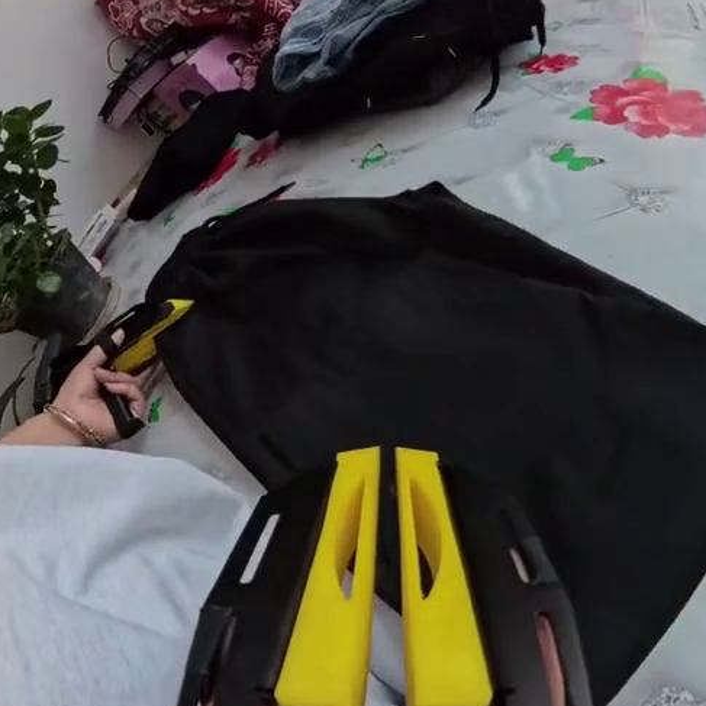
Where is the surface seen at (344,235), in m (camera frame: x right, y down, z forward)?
(-0.009, -0.118, 0.407)

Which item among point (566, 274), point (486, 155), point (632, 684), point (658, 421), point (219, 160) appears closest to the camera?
point (632, 684)

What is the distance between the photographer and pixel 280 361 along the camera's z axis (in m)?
0.382

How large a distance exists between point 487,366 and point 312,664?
0.847 ft

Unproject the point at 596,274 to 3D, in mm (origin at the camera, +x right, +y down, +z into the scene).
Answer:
(181, -68, 280)

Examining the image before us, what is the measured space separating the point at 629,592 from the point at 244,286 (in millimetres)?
450

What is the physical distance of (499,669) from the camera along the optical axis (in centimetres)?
5.0

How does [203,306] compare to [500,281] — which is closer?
[500,281]

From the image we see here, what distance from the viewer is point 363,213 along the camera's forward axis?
399 millimetres

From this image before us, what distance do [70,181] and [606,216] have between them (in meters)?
1.389

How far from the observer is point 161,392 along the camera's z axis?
51.0cm

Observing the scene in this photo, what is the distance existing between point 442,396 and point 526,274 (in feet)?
0.399

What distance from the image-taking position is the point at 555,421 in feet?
0.802

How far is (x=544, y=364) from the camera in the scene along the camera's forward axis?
0.267 m

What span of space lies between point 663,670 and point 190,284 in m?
0.586

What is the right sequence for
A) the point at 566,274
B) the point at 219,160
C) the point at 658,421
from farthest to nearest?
the point at 219,160
the point at 566,274
the point at 658,421

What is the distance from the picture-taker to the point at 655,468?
0.659 ft

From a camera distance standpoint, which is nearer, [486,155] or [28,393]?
[486,155]

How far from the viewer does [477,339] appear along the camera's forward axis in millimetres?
300

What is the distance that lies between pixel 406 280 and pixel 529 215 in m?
0.134

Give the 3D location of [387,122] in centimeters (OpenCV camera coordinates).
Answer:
(4.9, -35.3, 58.4)

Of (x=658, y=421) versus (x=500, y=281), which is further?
(x=500, y=281)

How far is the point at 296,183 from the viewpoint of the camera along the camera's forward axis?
619 mm
